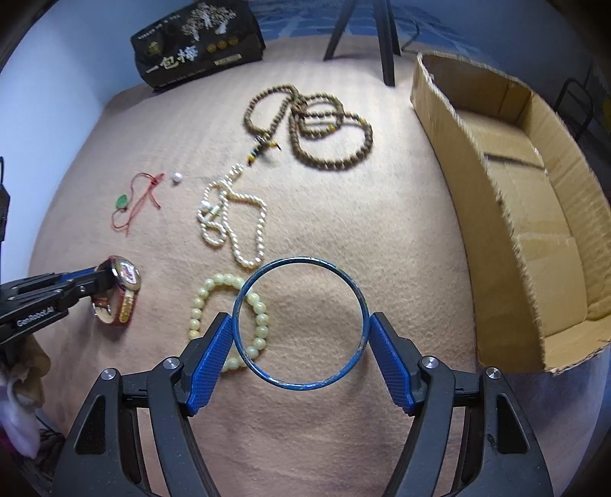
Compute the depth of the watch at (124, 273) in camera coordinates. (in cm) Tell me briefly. The z-distance from the camera to the watch at (124, 273) is 15.0 centimeters.
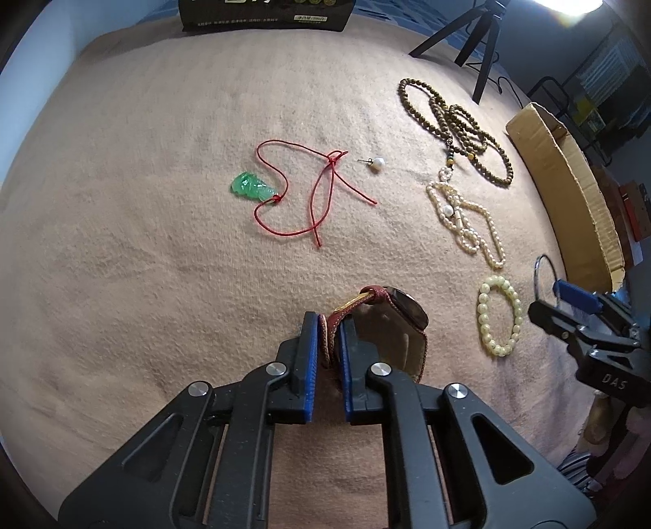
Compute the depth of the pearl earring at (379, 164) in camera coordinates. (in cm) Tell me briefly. The z-distance from the camera to the pearl earring at (379, 164) is 16.8 centimeters.
